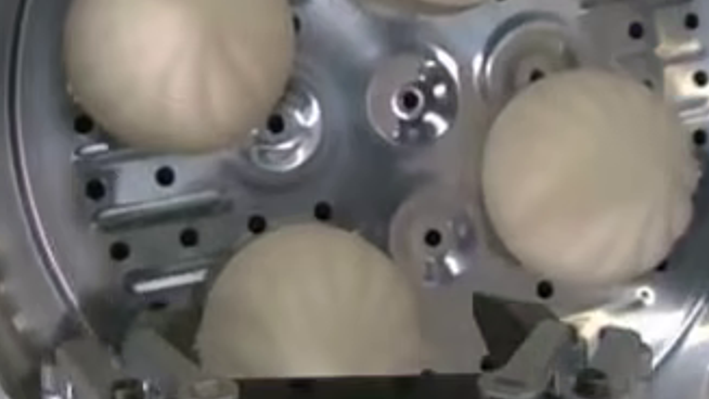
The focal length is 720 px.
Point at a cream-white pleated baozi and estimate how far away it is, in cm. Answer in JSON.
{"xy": [178, 18], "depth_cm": 20.4}
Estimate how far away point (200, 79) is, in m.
0.210
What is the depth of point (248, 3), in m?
0.213
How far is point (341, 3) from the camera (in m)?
0.258
